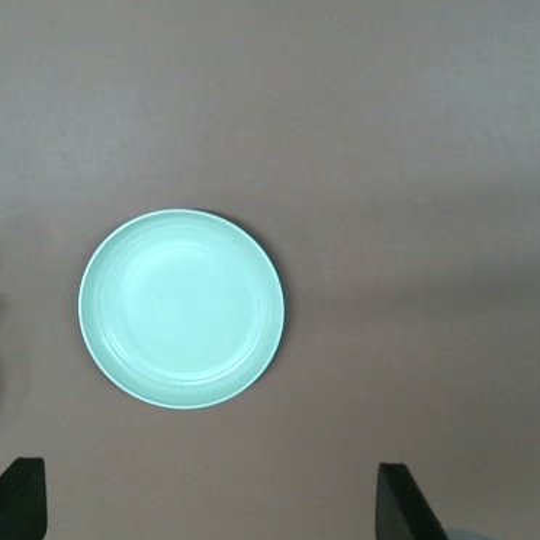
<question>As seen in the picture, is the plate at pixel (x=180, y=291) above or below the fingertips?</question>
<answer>Above</answer>
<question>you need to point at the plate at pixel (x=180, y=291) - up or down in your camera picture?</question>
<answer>Up</answer>
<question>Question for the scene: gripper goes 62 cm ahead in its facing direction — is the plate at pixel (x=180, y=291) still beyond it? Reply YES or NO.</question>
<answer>NO</answer>
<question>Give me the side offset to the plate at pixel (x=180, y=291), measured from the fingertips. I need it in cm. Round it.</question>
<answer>Left 6 cm</answer>
